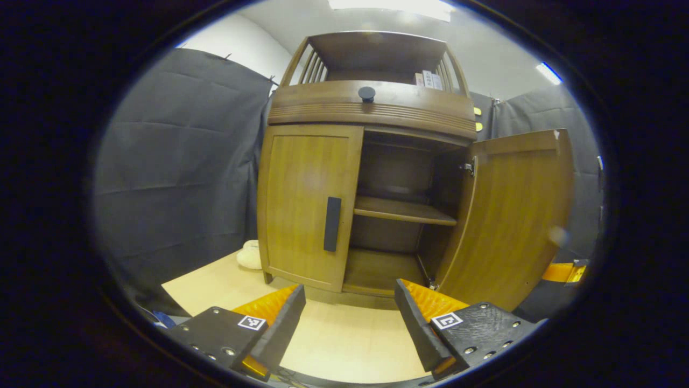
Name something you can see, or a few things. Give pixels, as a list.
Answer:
- shoe cabinet (371, 178)

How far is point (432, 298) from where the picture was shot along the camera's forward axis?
8.9 centimetres

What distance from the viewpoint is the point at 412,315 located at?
7.9cm
